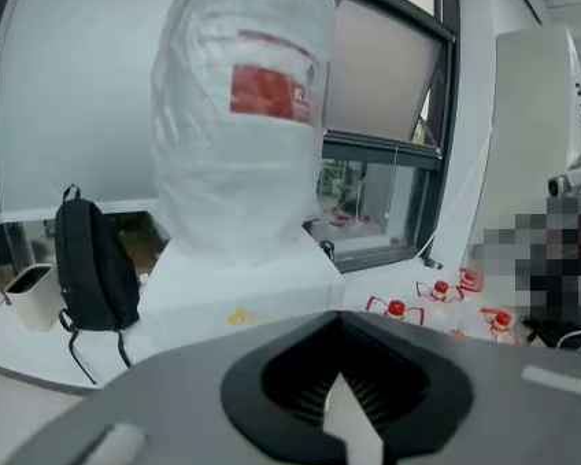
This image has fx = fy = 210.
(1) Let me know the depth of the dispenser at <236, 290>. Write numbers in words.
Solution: Twenty-eight centimetres.
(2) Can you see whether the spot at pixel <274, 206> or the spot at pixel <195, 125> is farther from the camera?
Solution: The spot at pixel <274, 206>.
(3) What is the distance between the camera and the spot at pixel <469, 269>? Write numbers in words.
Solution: Ninety-two centimetres.
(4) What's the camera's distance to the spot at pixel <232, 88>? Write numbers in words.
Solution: Twenty centimetres.
